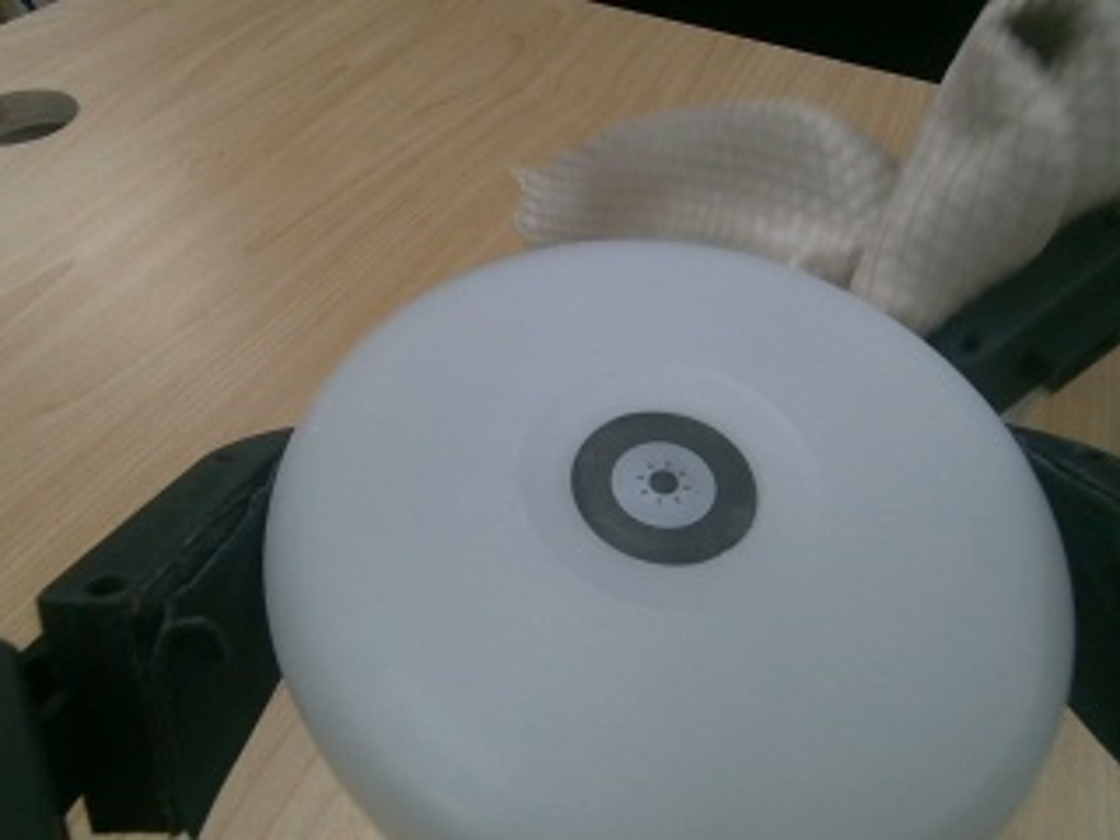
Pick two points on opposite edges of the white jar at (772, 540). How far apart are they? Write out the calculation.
Actual size ~ 7.4 cm
Edge pixels: (267, 540), (1058, 540)
Size in the image = 1058 - 267 = 791 px
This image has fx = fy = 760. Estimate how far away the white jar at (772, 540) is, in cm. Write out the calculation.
Distance = focal length * actual size / size in the image = 760 * 7.4 / 791 = 7.1 cm
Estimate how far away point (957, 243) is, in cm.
12.0
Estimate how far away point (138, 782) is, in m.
0.066
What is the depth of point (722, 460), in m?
0.073
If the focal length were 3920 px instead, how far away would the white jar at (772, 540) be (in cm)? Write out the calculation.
Distance = focal length * actual size / size in the image = 3920 * 7.4 / 791 = 36.7 cm
